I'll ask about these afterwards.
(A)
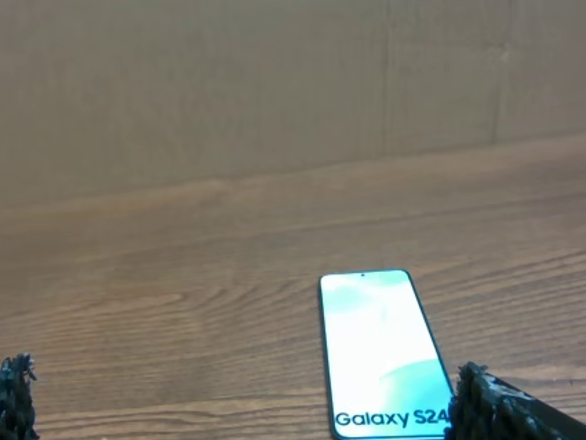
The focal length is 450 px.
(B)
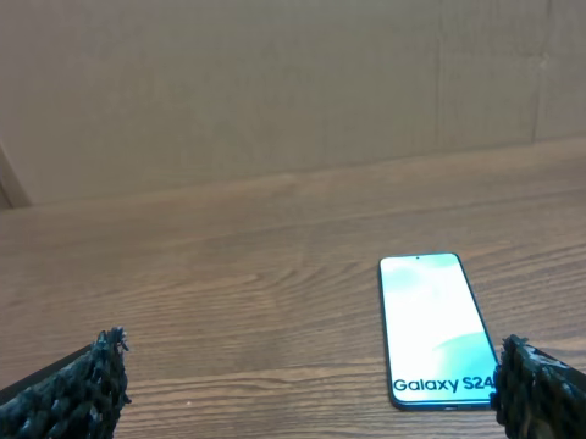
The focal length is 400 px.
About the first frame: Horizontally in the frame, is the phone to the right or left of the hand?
right
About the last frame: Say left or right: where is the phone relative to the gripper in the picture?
right
